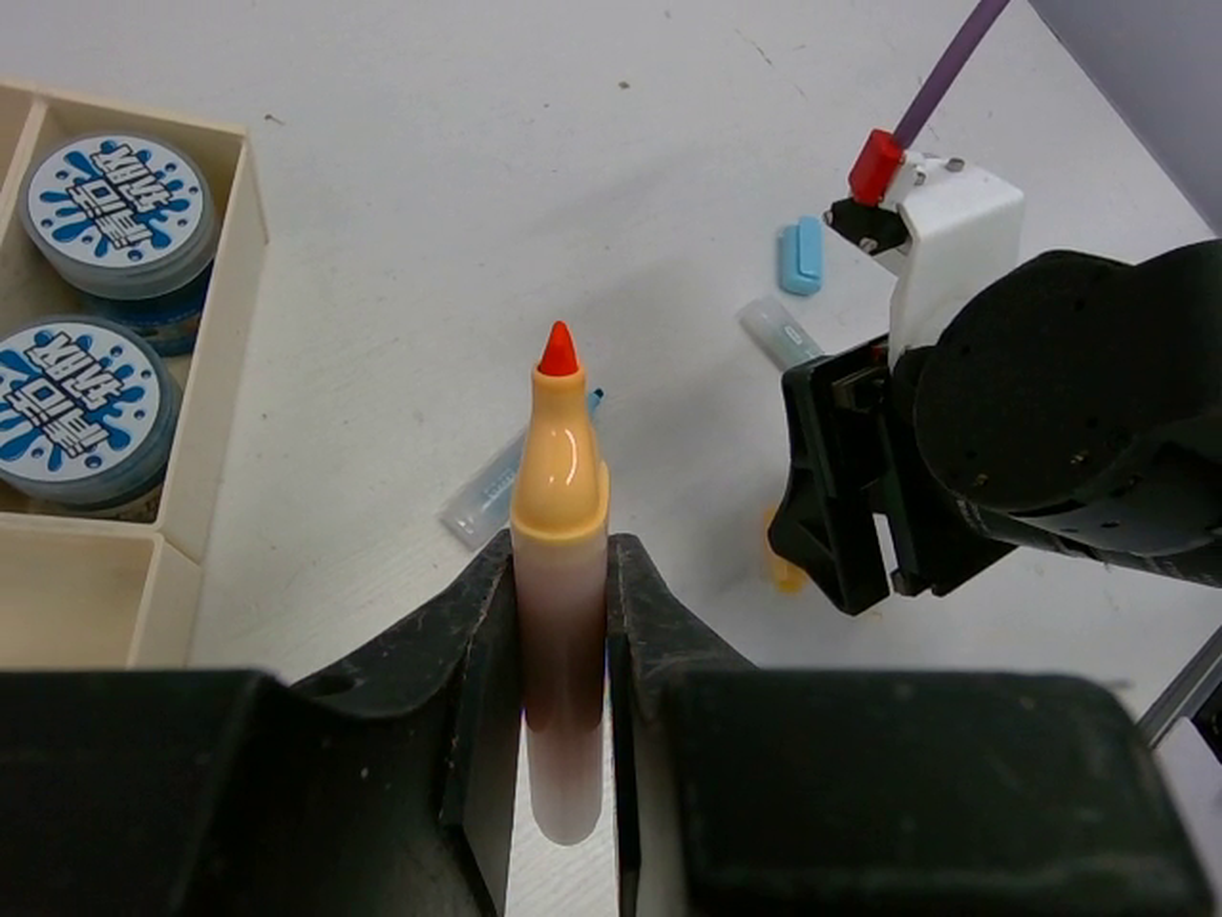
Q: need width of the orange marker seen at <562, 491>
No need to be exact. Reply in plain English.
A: About 13 millimeters.
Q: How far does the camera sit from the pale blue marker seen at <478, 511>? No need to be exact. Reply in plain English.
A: Around 349 millimeters.
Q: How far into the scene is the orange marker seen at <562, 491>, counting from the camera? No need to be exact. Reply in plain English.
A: Approximately 102 millimeters.
